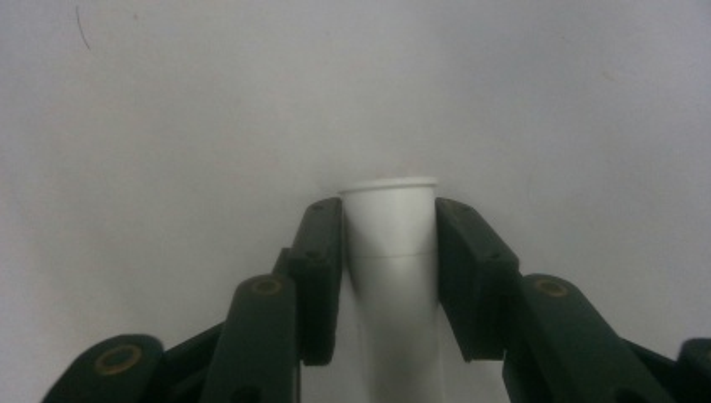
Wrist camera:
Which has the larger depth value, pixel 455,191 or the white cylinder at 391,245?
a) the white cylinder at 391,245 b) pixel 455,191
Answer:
b) pixel 455,191
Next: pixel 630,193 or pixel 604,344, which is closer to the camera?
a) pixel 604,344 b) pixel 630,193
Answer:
a) pixel 604,344
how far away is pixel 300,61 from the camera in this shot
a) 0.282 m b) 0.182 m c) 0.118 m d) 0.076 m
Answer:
c) 0.118 m
